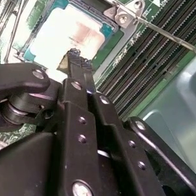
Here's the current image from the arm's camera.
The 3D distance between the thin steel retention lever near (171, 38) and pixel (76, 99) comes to eleven centimetres.
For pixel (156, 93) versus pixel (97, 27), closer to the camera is pixel (97, 27).
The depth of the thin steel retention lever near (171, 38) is nineteen centimetres.
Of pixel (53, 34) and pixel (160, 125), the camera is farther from pixel (160, 125).
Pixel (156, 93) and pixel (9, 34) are thirteen centimetres apart.
